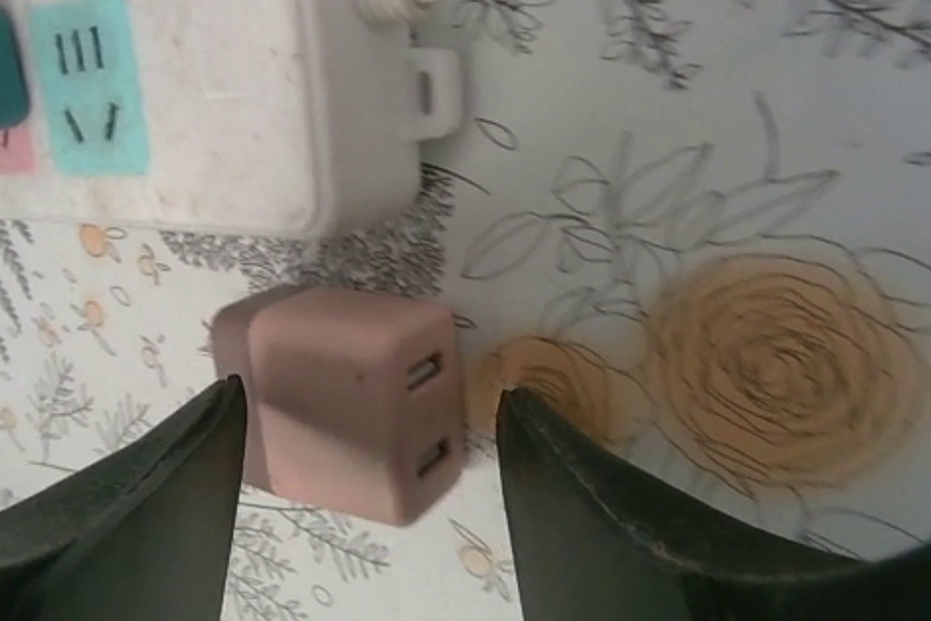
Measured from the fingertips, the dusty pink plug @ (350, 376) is 0.012 metres away.
